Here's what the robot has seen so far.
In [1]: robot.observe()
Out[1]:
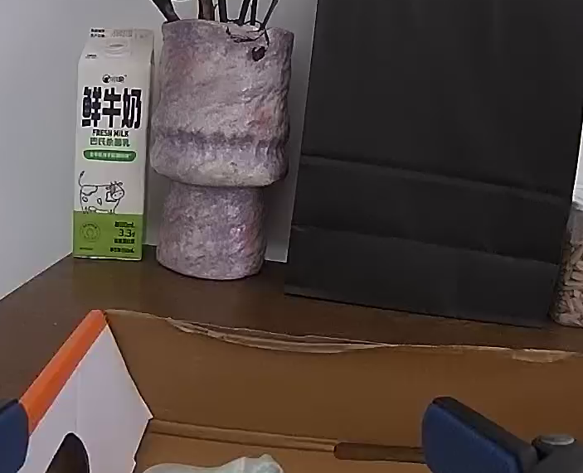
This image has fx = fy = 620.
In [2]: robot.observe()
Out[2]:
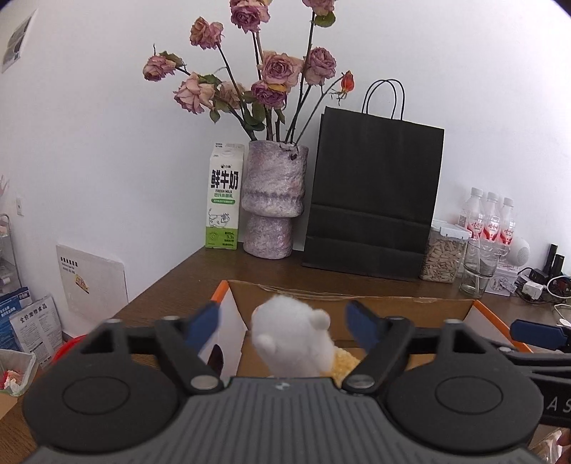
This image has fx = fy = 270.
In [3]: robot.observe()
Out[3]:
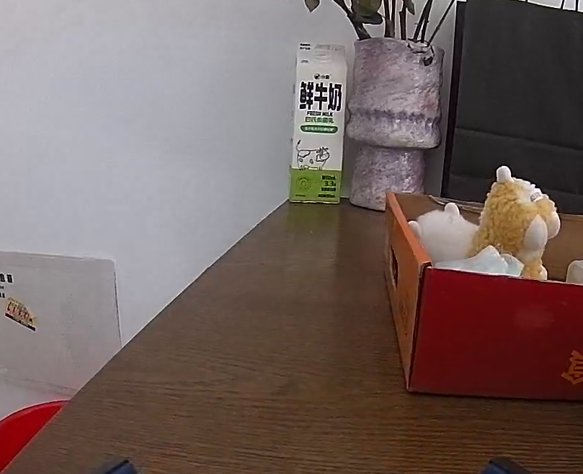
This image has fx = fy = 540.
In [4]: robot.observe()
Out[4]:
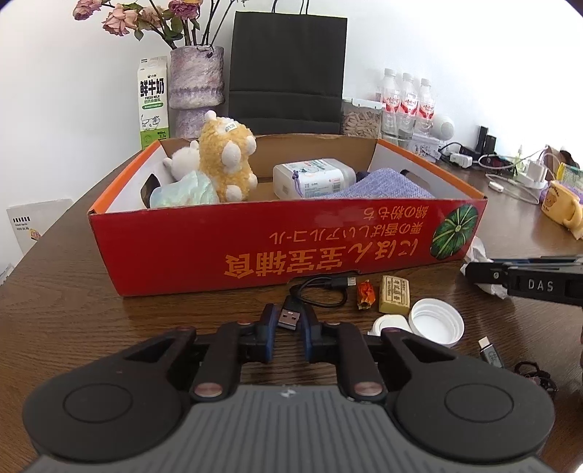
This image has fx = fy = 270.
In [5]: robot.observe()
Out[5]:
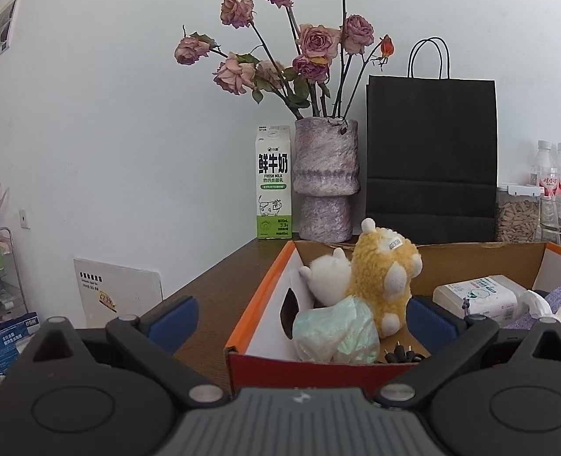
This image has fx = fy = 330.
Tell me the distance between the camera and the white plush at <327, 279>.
about 12.6 inches

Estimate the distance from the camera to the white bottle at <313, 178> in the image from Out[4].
about 11.6 inches

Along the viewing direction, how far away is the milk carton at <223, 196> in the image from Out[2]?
about 22.1 inches

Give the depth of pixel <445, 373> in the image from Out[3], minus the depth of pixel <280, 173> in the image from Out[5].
-15.2 inches

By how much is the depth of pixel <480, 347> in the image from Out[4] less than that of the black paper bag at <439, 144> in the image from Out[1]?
15.2 inches

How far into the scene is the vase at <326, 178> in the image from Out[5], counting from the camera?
about 23.8 inches

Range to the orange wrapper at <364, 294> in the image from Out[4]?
about 7.2 inches

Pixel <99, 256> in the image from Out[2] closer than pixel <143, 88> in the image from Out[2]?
no

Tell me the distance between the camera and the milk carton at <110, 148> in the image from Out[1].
about 23.1 inches

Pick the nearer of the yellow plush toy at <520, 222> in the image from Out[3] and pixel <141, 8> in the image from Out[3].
the yellow plush toy at <520, 222> in the image from Out[3]

